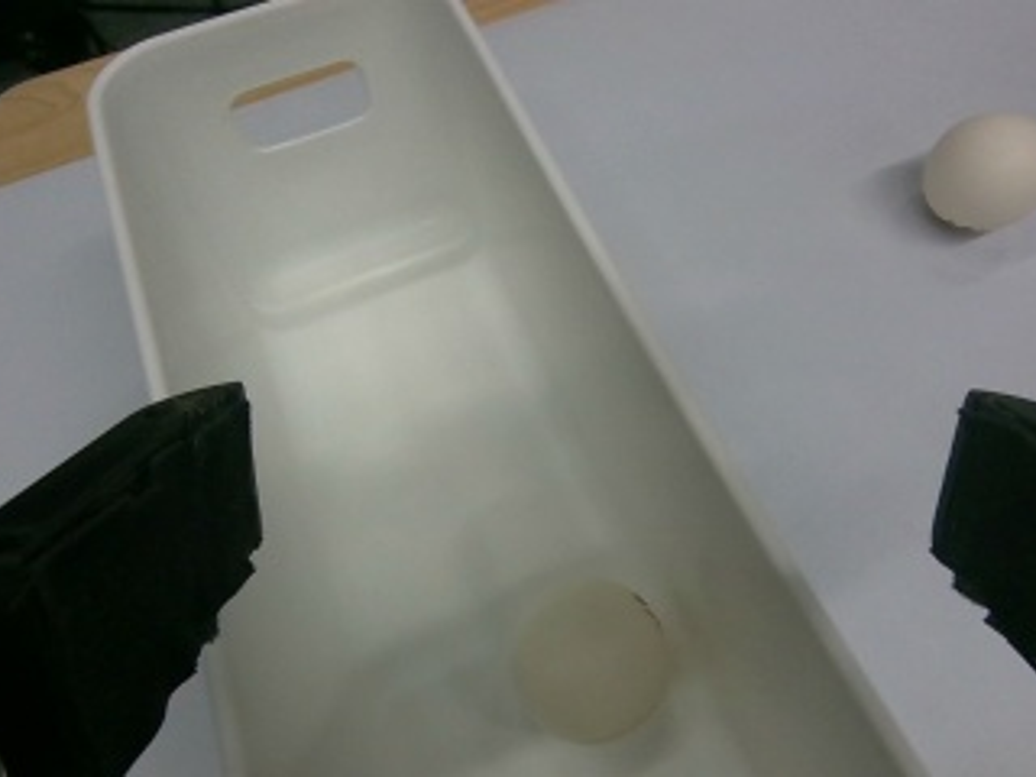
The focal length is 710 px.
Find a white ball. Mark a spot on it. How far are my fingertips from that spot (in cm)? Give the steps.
Where the fingertips would meet: pixel (591, 435), depth ≈ 11.4 cm
White ball: pixel (992, 169), depth ≈ 23.1 cm
Ahead = object depth - fingertip depth = 23.1 - 11.4 = 11.7 cm
Right of the fingertips ≈ 14.3 cm
Down from the fingertips ≈ -8.0 cm
Distance = sqrt(ahead^2 + right^2 + down^2) = sqrt(11.7^2 + 14.3^2 + (-8.0)^2) = 20.1 cm
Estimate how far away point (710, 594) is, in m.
0.160
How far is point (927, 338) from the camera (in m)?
0.240
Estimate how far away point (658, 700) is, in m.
0.192
